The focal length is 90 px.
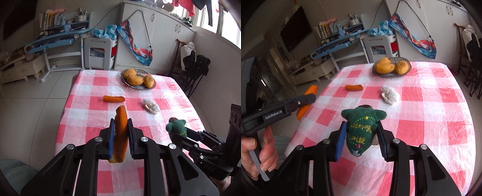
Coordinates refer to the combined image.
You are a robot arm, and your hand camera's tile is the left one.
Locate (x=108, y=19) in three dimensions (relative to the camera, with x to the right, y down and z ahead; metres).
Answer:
(-0.156, -1.058, 0.912)

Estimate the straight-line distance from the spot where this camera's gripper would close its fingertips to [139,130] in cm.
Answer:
4.1

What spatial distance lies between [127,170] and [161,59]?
142.5 cm

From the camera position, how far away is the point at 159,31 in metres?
0.892

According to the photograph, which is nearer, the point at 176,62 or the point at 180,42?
the point at 180,42

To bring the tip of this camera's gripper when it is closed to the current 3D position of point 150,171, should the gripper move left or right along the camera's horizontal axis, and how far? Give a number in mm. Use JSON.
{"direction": "right", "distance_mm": 20}

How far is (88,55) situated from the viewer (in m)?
1.043

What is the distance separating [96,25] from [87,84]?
1.147 m

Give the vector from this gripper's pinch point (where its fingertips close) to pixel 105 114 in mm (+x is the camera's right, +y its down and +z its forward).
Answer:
(-38, 11, 122)

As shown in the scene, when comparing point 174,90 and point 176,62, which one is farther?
point 176,62

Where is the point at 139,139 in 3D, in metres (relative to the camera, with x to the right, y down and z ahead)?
(0.018, 0.039, 0.078)

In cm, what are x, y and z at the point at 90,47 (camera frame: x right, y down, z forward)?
(-35.0, -61.2, 95.9)

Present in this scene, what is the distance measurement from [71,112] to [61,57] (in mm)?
1408

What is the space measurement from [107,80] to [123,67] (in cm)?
95.7

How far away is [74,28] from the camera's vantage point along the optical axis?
84.9 cm

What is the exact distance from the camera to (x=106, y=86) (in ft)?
1.100

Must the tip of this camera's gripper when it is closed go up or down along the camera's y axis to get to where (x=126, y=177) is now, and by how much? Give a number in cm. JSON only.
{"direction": "down", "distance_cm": 13.1}

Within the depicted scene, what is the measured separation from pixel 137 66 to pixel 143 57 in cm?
18.4

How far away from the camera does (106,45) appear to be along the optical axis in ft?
3.030

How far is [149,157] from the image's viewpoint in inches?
2.21

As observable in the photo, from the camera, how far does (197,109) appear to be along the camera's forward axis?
0.997 m

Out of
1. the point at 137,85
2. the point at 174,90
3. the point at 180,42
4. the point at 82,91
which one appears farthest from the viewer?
the point at 180,42

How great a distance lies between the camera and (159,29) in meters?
0.873

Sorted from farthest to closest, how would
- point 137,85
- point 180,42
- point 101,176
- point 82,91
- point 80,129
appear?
1. point 180,42
2. point 137,85
3. point 82,91
4. point 80,129
5. point 101,176

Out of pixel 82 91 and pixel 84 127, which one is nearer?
pixel 84 127

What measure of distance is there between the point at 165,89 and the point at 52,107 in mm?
915

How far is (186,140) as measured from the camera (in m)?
0.112
